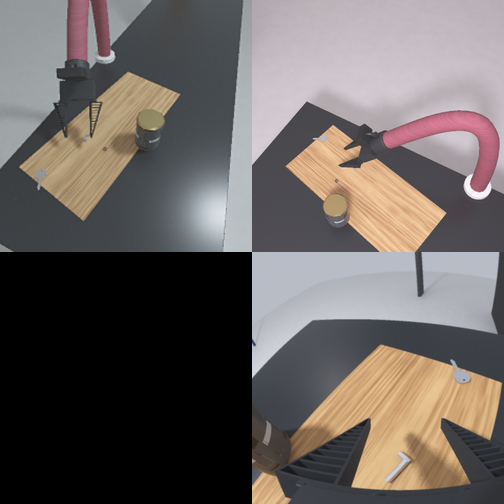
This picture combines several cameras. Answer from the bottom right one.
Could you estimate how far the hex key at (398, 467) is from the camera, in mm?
159 mm
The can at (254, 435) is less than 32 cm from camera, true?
Yes
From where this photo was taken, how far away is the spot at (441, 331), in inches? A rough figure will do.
13 in
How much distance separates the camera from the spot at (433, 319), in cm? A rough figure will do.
161 cm
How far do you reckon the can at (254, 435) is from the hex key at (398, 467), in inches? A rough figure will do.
6 in
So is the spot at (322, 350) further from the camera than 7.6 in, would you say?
Yes
